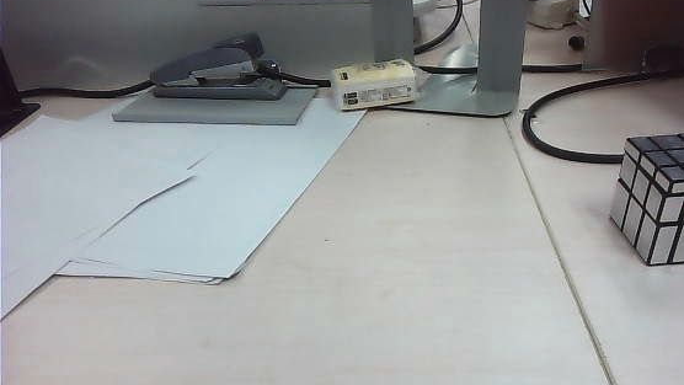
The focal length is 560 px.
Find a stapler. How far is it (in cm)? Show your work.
Pixel: (228, 70)
Opposite edges: (165, 64), (277, 67)
Apparent size = sqrt((277 - 165)^2 + (67 - 64)^2) = 112 px
Physical size: about 11.2 cm
Distance = focal length * physical size / apparent size = 560 * 11.2 / 112 = 56.0 cm
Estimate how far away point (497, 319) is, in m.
0.301
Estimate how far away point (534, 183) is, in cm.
41.9
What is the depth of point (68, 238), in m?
0.380
